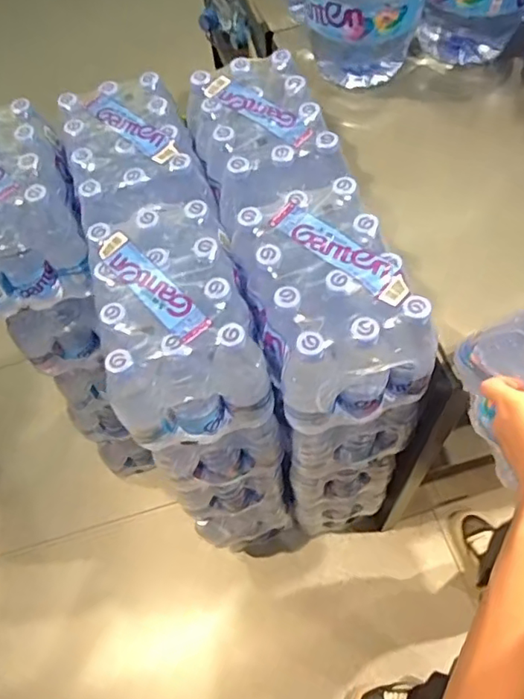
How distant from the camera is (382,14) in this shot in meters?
0.843

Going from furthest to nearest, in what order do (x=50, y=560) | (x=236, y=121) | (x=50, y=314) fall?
(x=50, y=560), (x=50, y=314), (x=236, y=121)

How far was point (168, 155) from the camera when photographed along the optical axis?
77.0cm

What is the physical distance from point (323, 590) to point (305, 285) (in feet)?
3.136

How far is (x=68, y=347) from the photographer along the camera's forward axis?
0.982 meters

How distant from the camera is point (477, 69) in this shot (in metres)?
0.969

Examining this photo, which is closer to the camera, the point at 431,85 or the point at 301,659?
the point at 431,85

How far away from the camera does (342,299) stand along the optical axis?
2.106 feet

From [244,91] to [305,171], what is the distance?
0.166 metres

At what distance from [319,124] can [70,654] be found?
4.258 ft

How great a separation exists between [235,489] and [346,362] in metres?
0.449

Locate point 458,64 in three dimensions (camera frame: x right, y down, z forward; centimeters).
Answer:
(34.4, -49.6, 98.7)

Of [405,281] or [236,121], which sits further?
[236,121]

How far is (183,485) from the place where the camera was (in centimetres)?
87.8

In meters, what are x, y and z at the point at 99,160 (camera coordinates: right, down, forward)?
(-0.232, -0.268, 0.793)

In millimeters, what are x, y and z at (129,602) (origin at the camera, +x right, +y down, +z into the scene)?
(-335, 640, 1359)

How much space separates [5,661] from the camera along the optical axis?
4.241 ft

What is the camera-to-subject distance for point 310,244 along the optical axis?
67.9 cm

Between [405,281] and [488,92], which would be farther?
[488,92]

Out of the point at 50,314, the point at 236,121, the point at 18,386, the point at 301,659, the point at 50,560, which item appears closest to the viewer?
the point at 236,121

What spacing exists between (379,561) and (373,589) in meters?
0.069

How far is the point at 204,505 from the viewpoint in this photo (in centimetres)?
102.3

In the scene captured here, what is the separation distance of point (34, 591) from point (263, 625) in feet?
1.918
